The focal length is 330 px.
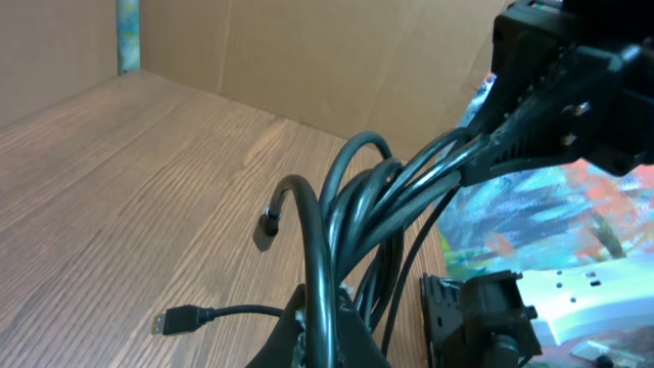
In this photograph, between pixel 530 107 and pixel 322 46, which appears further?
pixel 322 46

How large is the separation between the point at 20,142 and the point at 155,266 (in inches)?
13.17

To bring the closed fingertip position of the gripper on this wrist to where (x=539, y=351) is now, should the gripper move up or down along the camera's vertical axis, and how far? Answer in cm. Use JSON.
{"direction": "down", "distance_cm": 13.2}

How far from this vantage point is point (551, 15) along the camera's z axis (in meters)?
0.175

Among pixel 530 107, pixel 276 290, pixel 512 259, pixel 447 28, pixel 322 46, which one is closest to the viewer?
pixel 530 107

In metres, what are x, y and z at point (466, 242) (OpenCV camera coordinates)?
(0.439, 0.185, 1.049)

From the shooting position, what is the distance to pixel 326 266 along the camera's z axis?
7.9 cm

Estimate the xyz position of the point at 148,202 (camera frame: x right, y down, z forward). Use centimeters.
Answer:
(-28.1, 2.9, 51.8)

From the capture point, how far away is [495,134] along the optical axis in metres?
0.165

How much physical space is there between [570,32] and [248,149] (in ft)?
2.034

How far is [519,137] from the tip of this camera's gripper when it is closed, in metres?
0.130

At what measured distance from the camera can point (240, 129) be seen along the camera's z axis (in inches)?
30.02

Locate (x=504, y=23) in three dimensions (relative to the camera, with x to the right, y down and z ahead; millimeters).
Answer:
(99, -91, 185)

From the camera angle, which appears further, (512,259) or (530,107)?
(512,259)

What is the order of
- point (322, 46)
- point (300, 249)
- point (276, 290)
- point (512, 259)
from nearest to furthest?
point (276, 290)
point (300, 249)
point (322, 46)
point (512, 259)

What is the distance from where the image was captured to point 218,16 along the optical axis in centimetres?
74.8

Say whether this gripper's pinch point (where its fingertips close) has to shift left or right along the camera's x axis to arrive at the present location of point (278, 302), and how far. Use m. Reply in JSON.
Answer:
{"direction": "left", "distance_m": 0.067}

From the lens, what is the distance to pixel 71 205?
470 millimetres

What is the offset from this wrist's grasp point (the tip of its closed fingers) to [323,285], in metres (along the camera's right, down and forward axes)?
(0.000, -0.011, -0.020)

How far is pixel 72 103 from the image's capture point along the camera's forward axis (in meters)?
0.647

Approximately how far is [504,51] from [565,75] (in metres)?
0.044

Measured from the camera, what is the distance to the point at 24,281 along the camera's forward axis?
37.7cm

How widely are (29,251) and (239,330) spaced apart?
27.6 centimetres

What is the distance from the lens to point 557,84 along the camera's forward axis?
0.156m

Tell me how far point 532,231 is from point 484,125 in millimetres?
981

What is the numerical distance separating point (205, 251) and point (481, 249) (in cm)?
88.8

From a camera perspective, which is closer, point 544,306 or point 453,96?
point 544,306
